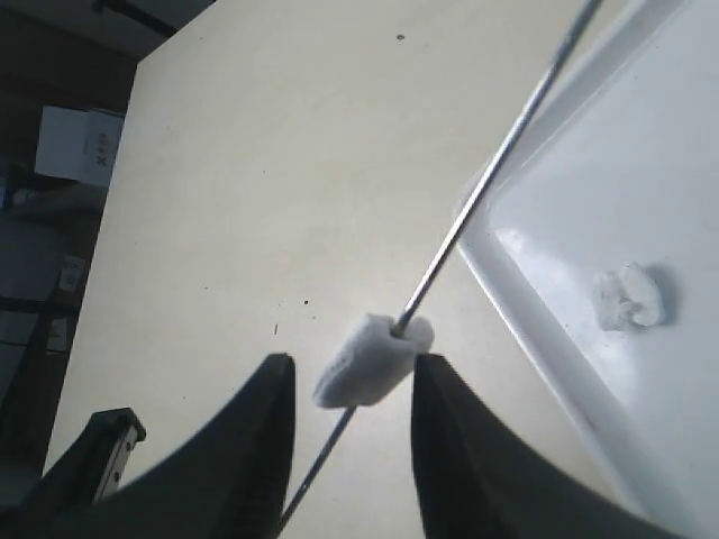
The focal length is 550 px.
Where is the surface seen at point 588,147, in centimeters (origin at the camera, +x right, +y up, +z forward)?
(11.2, 4.8, 27.1)

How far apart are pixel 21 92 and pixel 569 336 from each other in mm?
1784

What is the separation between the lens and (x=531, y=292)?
27.6 centimetres

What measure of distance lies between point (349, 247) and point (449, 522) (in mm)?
313

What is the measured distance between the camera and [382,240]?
1.215ft

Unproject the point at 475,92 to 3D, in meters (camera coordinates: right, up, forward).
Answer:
(0.072, 0.093, 0.338)

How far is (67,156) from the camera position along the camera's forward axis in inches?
58.47

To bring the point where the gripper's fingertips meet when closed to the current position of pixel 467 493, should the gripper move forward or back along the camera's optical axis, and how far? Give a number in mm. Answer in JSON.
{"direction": "back", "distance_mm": 46}

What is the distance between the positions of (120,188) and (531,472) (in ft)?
2.89

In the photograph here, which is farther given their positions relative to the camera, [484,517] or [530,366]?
[530,366]

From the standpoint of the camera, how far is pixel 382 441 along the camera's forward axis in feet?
1.08

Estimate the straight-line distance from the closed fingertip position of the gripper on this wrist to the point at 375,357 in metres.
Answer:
0.009

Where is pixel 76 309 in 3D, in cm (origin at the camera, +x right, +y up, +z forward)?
(-87.5, -19.8, 174.1)

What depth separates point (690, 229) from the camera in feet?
0.75

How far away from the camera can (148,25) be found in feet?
3.18

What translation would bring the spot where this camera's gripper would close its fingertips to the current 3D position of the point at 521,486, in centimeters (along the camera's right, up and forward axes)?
(2.1, 0.1, -4.9)

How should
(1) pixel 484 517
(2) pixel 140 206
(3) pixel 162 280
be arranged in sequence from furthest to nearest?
(2) pixel 140 206 > (3) pixel 162 280 > (1) pixel 484 517

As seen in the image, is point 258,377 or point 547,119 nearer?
point 258,377

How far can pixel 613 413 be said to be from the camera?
0.23 m

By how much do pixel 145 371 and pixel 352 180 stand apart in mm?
363

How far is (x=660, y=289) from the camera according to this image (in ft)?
0.76

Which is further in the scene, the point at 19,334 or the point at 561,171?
the point at 19,334

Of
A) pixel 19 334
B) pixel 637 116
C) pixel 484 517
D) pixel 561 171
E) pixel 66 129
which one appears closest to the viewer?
pixel 484 517

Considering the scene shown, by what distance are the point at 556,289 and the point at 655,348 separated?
0.05m

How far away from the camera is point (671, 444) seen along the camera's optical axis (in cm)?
21.6

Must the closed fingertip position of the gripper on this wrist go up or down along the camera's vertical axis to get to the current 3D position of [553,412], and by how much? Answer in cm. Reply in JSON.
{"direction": "down", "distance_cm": 4.4}

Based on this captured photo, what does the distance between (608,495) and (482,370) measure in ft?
0.26
